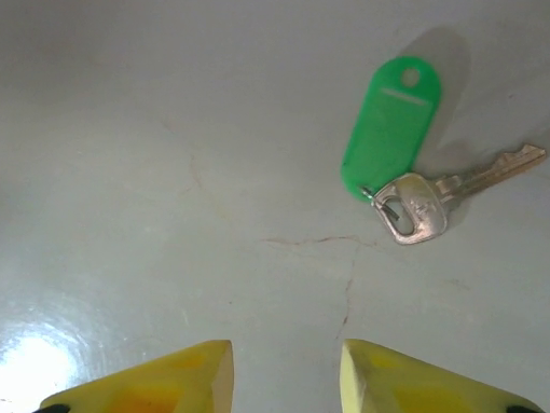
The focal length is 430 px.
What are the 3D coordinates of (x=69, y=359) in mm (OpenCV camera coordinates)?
(-119, 89, 244)

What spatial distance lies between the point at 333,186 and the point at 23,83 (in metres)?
0.153

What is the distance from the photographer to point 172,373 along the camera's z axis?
0.074 m

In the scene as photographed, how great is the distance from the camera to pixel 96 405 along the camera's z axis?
64 millimetres

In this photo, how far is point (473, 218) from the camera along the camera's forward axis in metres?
0.137

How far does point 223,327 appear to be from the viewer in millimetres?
192

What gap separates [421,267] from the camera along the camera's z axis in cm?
14.9

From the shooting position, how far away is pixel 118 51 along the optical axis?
17.2 cm

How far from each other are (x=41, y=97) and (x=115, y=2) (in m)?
0.061

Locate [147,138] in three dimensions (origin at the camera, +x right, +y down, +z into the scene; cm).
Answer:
(-5.4, -2.8, 17.9)

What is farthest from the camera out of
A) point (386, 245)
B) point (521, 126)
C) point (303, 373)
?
point (303, 373)

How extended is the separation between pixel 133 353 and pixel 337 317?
117 mm

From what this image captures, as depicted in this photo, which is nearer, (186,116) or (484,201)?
(484,201)

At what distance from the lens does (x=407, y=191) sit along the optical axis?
14.2cm

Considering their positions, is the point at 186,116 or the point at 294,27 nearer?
the point at 294,27

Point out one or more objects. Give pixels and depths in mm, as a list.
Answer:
- green key (392, 129): 137 mm

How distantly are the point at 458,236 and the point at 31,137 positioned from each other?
7.68 inches

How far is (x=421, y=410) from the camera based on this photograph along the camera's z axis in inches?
2.84
